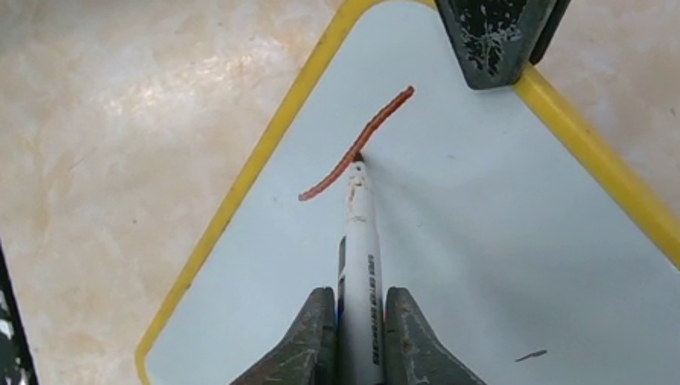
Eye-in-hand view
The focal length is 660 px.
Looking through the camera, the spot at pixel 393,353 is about 0.103 m away.
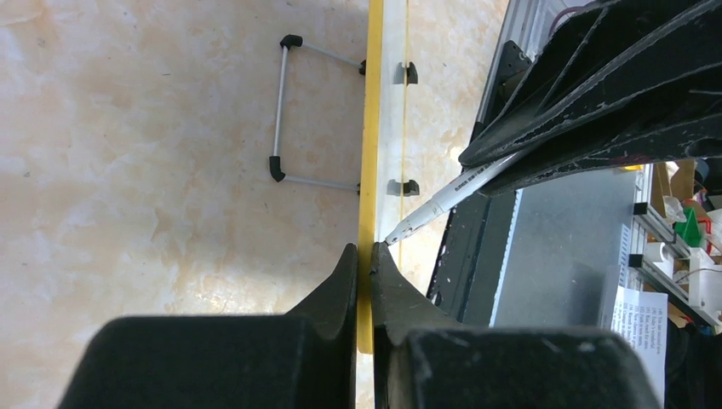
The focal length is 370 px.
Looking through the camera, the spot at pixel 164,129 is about 0.316 m away.
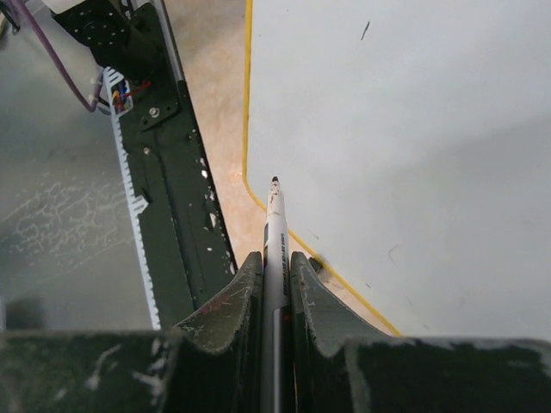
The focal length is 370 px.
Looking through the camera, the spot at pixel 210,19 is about 0.516 m away.
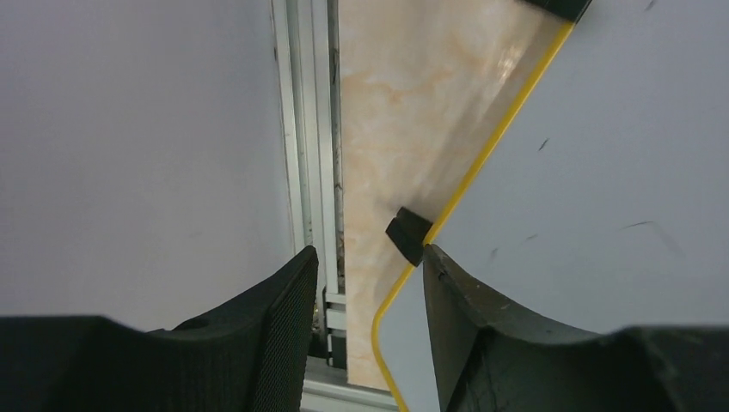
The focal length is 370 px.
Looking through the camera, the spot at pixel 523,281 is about 0.250 m away.
